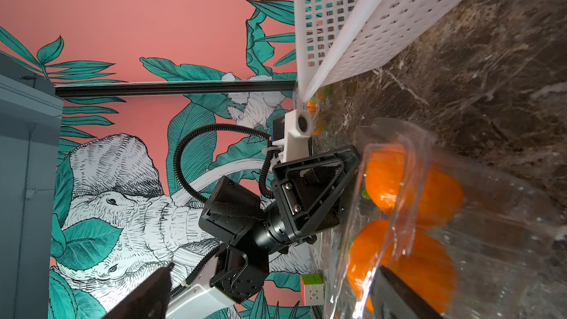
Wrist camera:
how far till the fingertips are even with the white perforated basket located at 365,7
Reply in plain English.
The remaining forward travel before the fingers are even with the white perforated basket located at 365,7 is 2.7 in.
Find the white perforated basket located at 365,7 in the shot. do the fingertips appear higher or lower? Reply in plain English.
The fingertips are lower in the shot.
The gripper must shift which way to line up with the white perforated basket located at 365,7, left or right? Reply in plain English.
To center on the white perforated basket located at 365,7, the arm must translate right.
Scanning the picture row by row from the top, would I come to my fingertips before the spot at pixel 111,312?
Yes.
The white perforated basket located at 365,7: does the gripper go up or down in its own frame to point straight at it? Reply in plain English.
In the gripper's frame, pointing straight at the white perforated basket located at 365,7 requires the gripper to move up.
